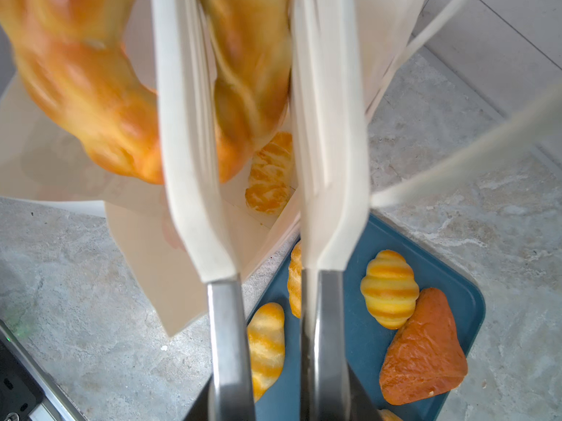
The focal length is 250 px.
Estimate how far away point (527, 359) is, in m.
0.345
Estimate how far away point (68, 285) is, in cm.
34.8
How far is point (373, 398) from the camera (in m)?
0.330
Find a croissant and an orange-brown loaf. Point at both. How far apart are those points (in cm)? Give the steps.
Croissant: at (388, 285), depth ≈ 30.3 cm
Orange-brown loaf: at (425, 367), depth ≈ 29.5 cm
Difference across the image ≈ 9.9 cm
Depth difference = 30.3 − 29.5 = 0.8 cm
Straight-line distance = √(difference across the image² + depth difference²) = √(9.9² + 0.8²) = 9.9 cm
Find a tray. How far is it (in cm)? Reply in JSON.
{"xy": [368, 338], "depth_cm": 33.8}
